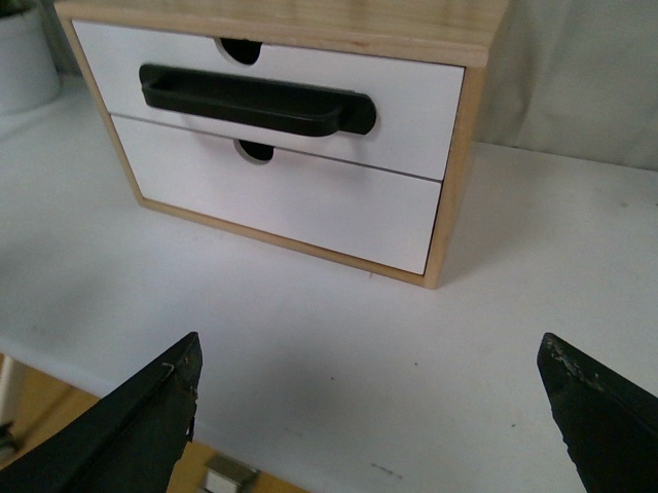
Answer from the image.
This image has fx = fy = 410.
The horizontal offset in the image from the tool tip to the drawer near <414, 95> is 0.046 meters to the right.
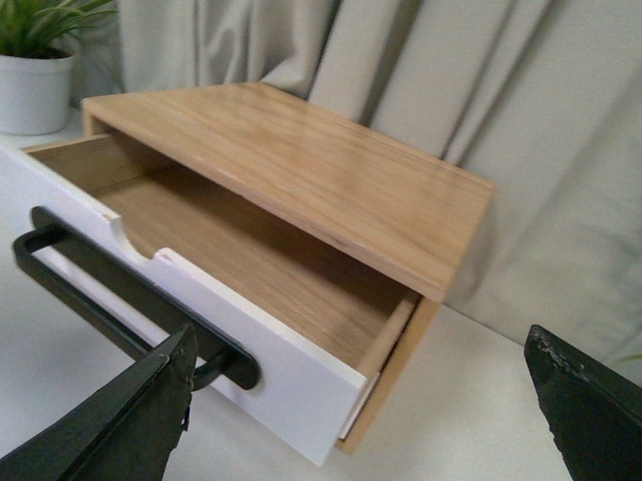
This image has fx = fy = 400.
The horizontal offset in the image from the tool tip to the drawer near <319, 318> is 0.010 meters to the left.
